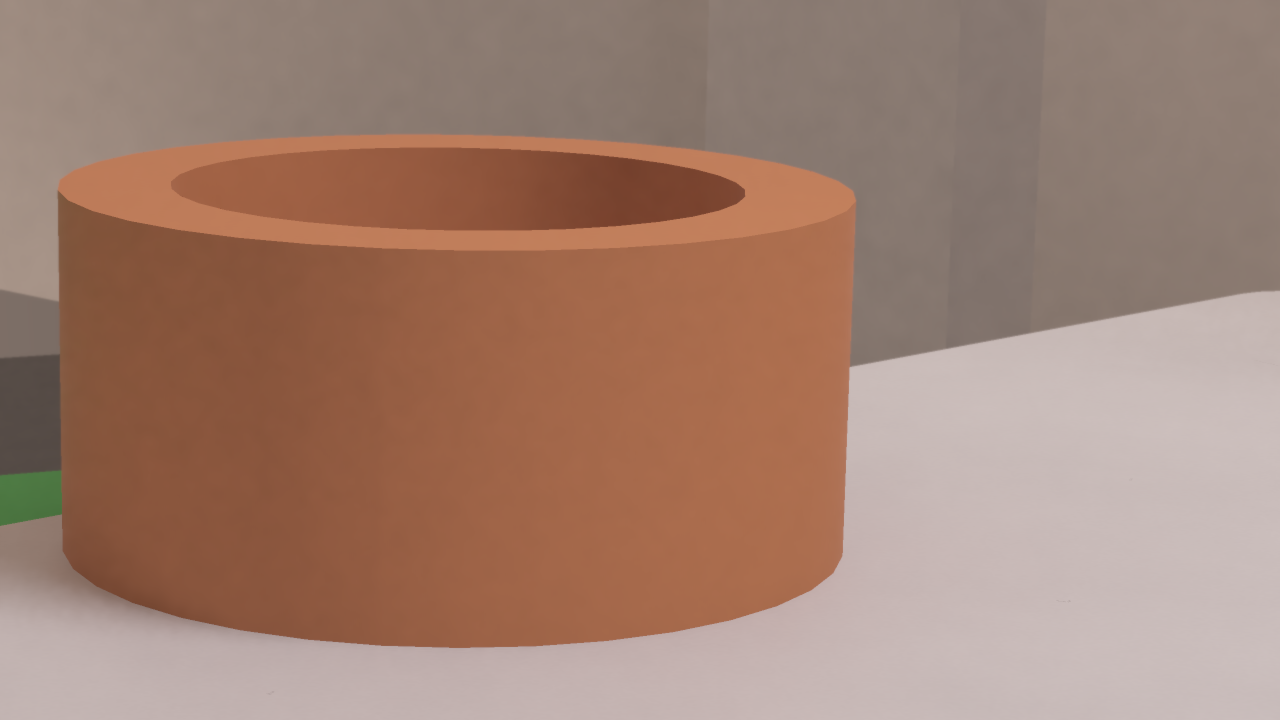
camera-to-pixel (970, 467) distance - 469 mm
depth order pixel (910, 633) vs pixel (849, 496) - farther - pixel (849, 496)
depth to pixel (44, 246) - 5404 mm
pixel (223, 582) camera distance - 375 mm
